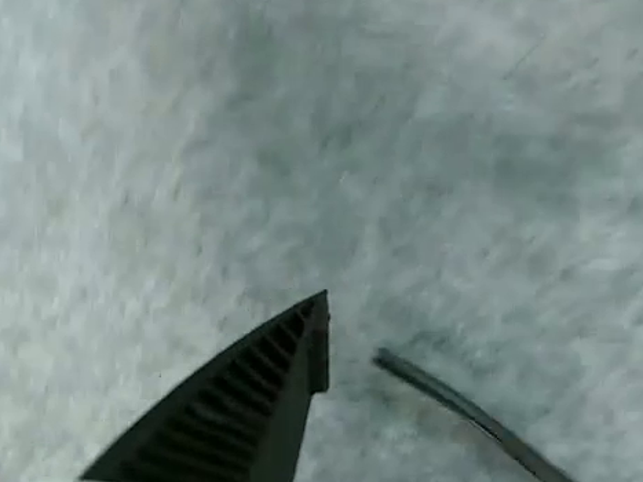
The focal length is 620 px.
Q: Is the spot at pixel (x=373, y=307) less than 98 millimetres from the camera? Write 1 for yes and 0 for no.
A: 0
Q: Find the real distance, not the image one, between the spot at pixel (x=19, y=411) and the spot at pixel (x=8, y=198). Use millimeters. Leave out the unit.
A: 75
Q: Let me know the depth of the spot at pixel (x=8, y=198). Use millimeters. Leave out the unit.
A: 235
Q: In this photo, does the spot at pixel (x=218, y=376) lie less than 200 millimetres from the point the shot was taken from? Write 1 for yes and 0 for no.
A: 1
